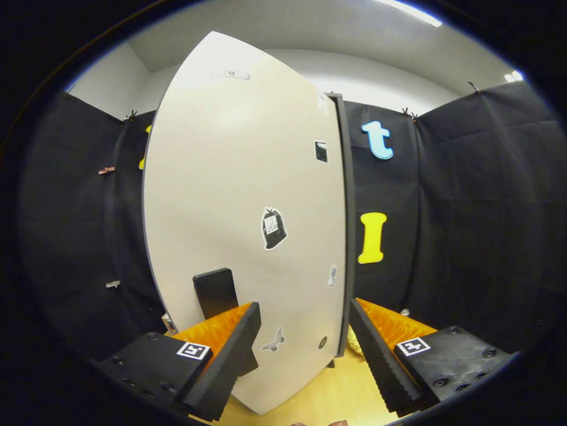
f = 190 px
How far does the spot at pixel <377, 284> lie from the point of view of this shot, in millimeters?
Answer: It's roughly 983 mm from the lens.
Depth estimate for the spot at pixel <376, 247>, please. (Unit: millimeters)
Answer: Roughly 972 mm from the viewpoint.
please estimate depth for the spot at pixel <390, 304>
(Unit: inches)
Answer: Its depth is about 38.9 in.
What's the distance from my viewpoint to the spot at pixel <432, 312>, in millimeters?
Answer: The depth is 751 mm.
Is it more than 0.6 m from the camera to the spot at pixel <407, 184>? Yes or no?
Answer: yes
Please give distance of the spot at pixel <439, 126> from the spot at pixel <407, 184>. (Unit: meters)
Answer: 0.458 m
